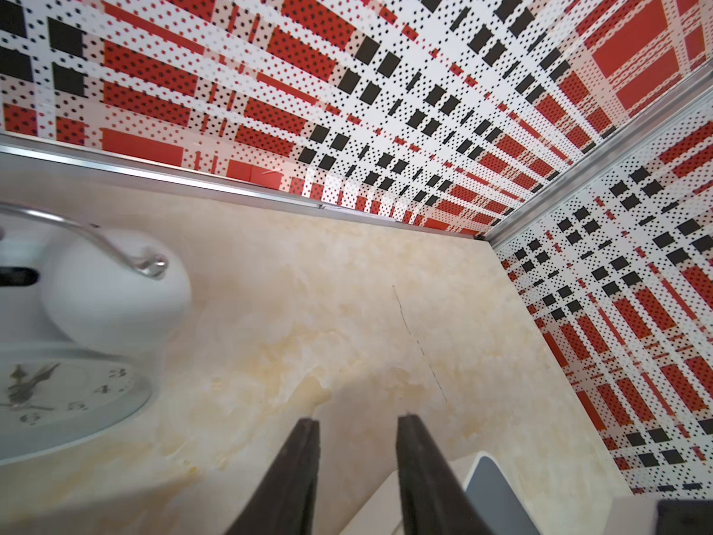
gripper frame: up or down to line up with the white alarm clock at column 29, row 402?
Down
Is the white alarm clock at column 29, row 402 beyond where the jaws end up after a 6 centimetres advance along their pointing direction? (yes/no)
No
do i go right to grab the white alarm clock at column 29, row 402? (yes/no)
No
